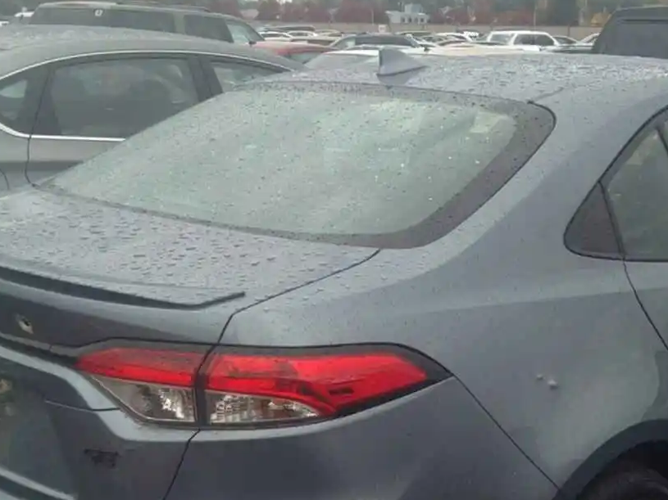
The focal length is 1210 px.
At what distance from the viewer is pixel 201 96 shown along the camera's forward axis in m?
6.12

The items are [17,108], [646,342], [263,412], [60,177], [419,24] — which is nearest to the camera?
[263,412]

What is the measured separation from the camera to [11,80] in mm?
5485

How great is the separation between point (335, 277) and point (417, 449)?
0.39 m

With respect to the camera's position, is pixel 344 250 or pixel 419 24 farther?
pixel 419 24

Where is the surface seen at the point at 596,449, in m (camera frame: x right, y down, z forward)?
(0.57, 0.43, 2.57)

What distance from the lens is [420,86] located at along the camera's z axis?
135 inches

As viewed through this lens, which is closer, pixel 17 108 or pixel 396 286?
pixel 396 286

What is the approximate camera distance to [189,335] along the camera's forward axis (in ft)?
7.56

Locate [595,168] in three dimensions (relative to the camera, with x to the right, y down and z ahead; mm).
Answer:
(634, -200, 2908)

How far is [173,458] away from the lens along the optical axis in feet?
7.53

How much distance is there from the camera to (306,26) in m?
52.4

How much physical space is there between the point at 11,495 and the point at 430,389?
92cm

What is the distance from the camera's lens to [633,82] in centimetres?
328

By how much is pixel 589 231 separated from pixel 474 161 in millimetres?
321

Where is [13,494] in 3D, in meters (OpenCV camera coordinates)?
(-0.67, 0.51, 2.57)

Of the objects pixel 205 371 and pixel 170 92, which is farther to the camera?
pixel 170 92

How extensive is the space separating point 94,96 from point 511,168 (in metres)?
3.32

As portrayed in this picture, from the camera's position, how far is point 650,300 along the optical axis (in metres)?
2.82

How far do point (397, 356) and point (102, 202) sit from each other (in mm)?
1129

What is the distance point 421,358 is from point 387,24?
57.3m

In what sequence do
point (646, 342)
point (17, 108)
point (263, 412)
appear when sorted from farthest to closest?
point (17, 108), point (646, 342), point (263, 412)

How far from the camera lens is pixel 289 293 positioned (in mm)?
2395
